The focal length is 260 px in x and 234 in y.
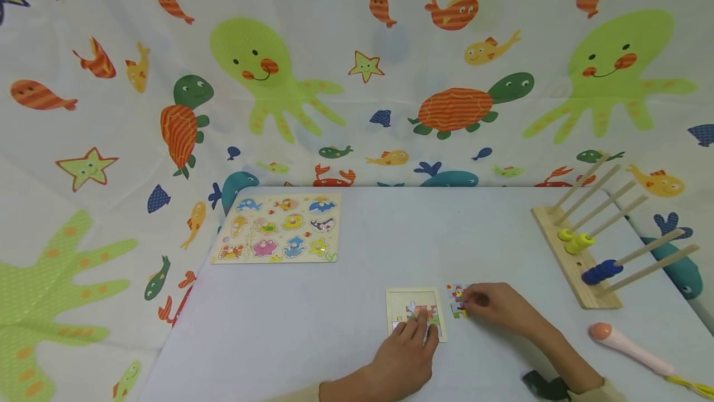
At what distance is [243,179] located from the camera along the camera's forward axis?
0.745 meters

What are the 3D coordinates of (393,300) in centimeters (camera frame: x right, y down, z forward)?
(6.2, 22.3, 53.4)

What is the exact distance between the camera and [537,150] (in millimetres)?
619

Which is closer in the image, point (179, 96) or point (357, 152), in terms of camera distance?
point (179, 96)

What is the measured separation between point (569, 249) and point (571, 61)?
0.407m

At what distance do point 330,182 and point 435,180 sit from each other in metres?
0.298

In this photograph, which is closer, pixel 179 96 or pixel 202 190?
pixel 179 96

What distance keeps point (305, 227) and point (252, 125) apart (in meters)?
0.291

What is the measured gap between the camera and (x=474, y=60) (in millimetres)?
456

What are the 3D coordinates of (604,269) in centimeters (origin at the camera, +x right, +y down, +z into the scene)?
(44.9, 13.9, 48.6)

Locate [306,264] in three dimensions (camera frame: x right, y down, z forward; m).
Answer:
(-0.128, 0.158, 0.595)

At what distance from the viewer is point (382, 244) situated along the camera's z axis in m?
0.615

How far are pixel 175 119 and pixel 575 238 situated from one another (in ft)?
2.805

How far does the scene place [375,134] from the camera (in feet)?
1.967

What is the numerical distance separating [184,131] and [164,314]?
15.75 inches

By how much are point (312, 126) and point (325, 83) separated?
0.387 ft

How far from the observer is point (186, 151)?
542 millimetres

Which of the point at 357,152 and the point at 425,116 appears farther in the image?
the point at 357,152

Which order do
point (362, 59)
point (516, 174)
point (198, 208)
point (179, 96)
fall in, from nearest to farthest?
point (362, 59) < point (179, 96) < point (198, 208) < point (516, 174)

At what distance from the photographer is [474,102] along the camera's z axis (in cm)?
52.2

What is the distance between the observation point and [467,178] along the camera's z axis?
714mm

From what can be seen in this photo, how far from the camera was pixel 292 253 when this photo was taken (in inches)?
24.06

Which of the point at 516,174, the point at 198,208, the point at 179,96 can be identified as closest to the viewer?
the point at 179,96
